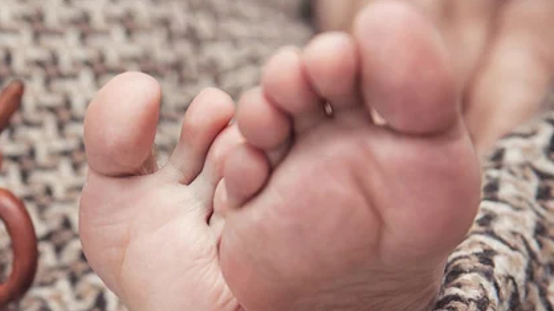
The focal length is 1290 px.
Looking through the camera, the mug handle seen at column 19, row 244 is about 24.1 inches away.
